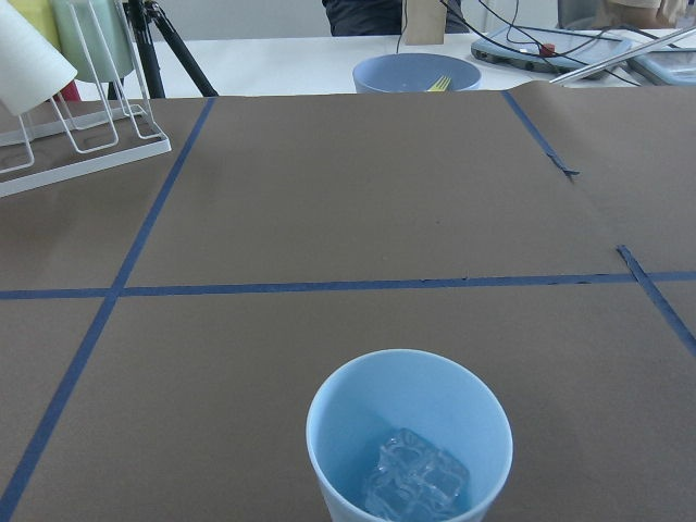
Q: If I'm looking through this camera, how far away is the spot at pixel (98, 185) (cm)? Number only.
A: 50.9
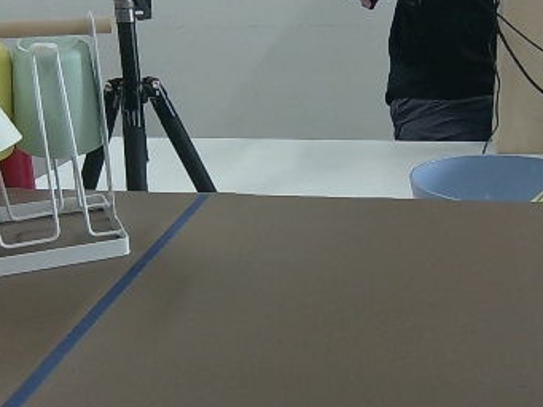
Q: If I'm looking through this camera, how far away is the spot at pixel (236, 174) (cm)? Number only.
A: 117.7
